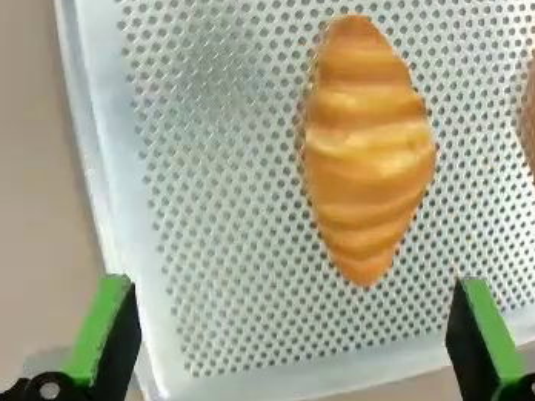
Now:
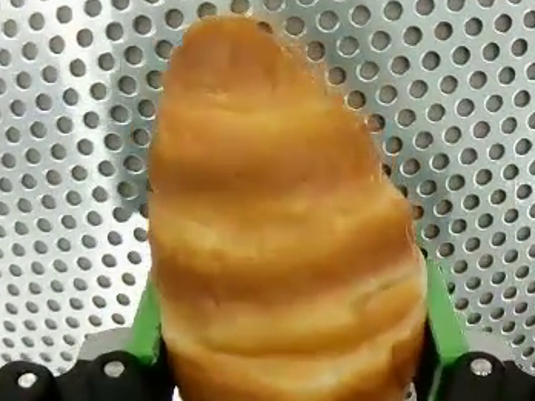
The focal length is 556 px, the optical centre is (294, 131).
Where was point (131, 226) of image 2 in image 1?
[278, 117]
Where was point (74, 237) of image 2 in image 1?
[244, 123]
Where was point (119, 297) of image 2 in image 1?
[262, 160]
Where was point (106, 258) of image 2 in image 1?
[260, 136]
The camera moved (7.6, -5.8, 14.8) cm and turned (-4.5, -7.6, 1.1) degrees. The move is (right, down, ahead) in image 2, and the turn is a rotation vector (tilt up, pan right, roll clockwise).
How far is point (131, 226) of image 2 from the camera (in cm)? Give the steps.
Same point in image 1: (278, 117)
Lens distortion: too large to triangulate
Depth by eye ~ 14.9 cm
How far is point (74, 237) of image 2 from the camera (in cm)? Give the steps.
Same point in image 1: (244, 123)
Lens distortion: too large to triangulate
Depth by eye ~ 15.0 cm
